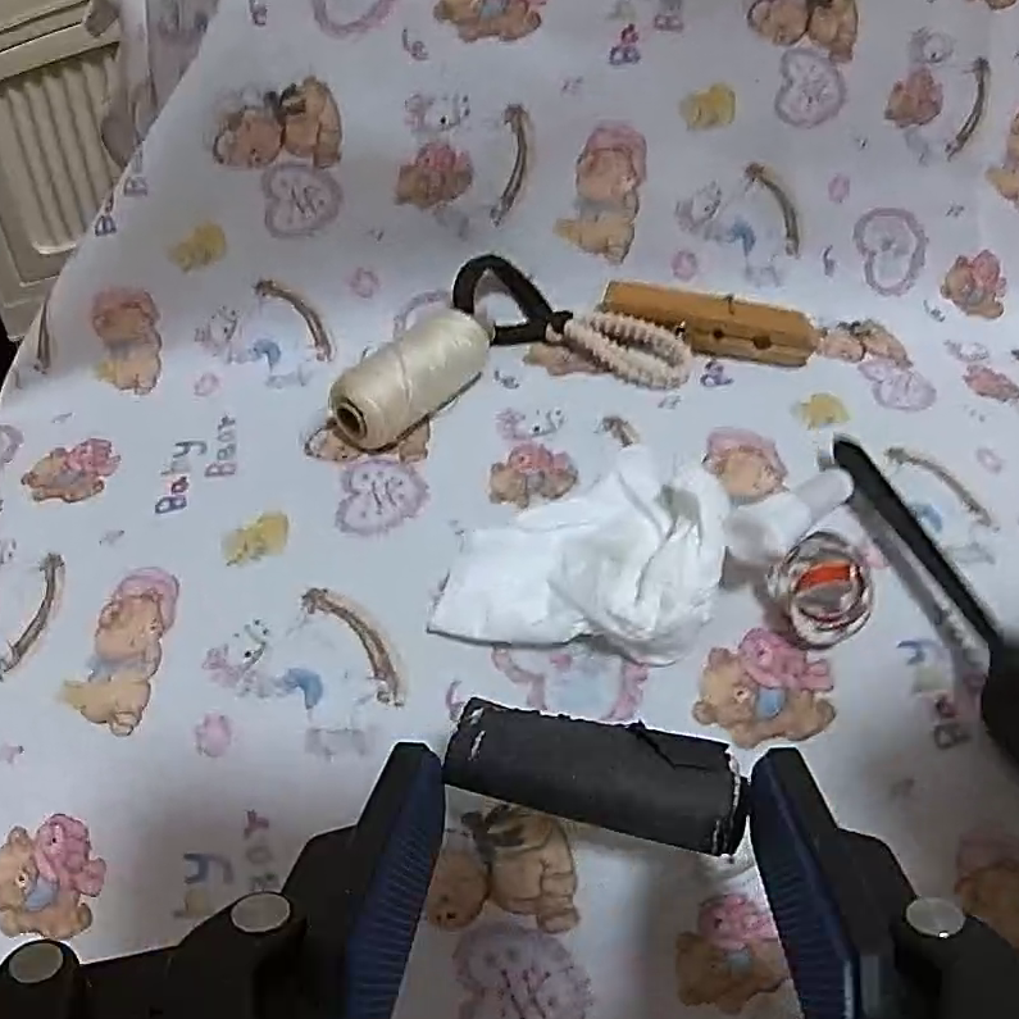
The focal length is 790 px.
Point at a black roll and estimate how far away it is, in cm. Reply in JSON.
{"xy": [594, 776], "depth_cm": 11.8}
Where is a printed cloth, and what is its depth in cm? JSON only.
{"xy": [541, 130], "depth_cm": 21.6}
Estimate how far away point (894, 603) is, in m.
0.187
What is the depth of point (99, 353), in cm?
22.3
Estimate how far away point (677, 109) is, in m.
0.221
